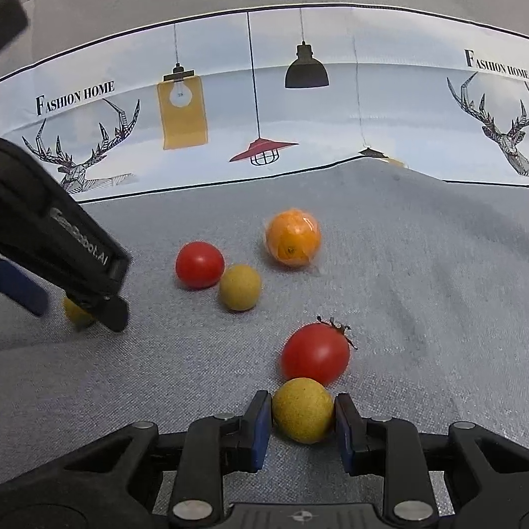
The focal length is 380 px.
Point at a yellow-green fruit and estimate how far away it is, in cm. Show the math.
Position in the image: (303, 415)
Edges: (280, 387), (327, 433)
Apparent size = √((327 - 280)² + (433 - 387)²) = 66 px
Actual size ≈ 2.4 cm
Distance from the camera = focal length × actual size / apparent size = 380 × 2.4 / 66 = 13.8 cm
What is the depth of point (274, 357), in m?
0.18
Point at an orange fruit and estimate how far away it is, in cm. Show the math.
Position in the image: (292, 234)
Edges: (282, 263), (303, 211)
Apparent size = √((303 - 282)² + (263 - 211)²) = 56 px
Actual size ≈ 3.7 cm
Distance from the camera = focal length × actual size / apparent size = 380 × 3.7 / 56 = 25.1 cm
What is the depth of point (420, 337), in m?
0.19
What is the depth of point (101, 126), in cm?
40.9
